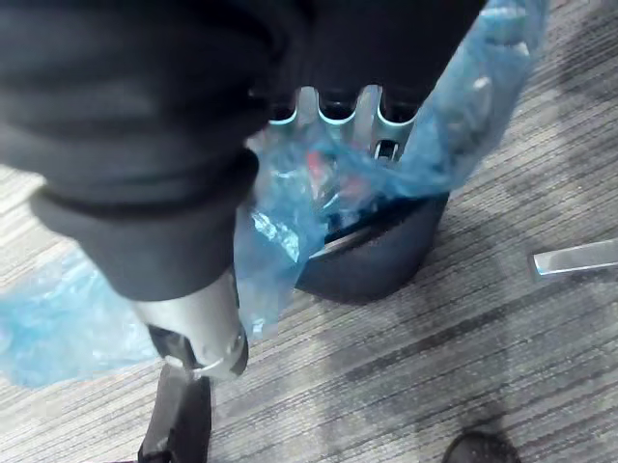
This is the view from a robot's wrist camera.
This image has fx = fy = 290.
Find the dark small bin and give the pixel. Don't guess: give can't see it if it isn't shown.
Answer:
x=373, y=265
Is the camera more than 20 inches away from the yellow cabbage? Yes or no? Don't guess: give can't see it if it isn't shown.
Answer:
can't see it
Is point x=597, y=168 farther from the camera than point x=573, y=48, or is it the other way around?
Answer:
point x=573, y=48
